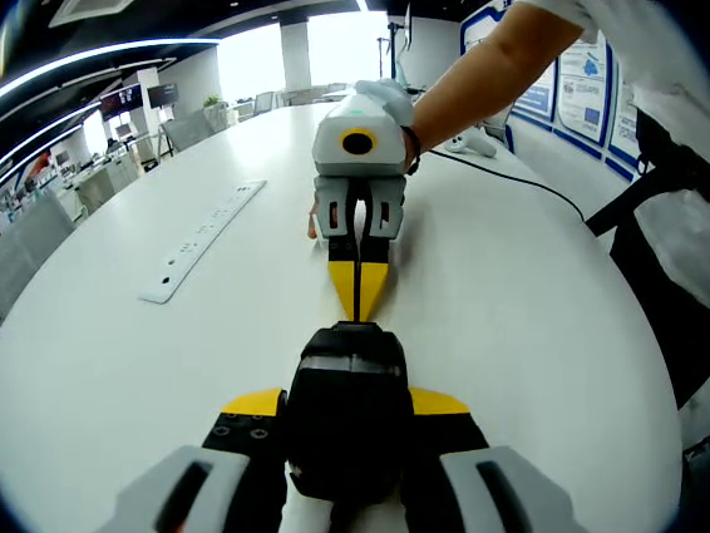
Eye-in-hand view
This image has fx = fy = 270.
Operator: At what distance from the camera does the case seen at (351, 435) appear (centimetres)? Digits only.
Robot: 7.0
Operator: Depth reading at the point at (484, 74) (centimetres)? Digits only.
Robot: 21.1
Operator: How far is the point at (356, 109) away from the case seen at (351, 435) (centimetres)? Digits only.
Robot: 20.0
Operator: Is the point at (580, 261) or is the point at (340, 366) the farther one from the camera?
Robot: point at (580, 261)
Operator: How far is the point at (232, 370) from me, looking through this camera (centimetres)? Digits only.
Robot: 17.1
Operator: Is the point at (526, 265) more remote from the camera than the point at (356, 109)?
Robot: Yes
